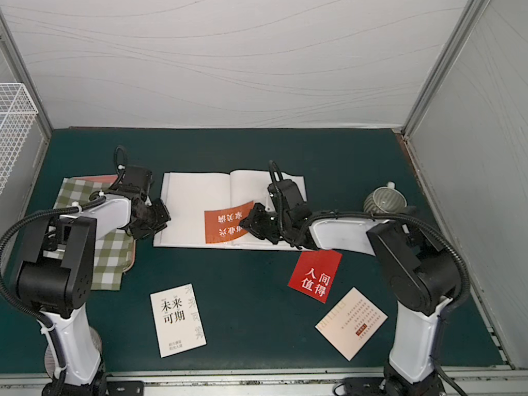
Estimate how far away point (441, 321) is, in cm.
55.3
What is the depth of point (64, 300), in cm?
50.3
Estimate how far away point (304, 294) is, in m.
0.90
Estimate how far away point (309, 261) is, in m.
0.95
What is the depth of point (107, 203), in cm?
66.6
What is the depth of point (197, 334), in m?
0.84
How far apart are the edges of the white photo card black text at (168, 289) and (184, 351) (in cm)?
13.9
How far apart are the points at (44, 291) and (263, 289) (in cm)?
54.5
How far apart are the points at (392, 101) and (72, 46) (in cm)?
95.9
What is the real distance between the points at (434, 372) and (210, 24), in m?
0.89
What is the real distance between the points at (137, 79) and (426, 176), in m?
0.94
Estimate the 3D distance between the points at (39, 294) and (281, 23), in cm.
82.3
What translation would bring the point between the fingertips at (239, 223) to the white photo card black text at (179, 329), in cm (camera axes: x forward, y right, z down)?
-14.0, -14.4, 21.6
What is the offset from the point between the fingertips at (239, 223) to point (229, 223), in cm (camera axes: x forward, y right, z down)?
2.2, -2.7, 0.3
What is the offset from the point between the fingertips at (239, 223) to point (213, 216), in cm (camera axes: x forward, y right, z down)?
3.3, -7.0, -1.3
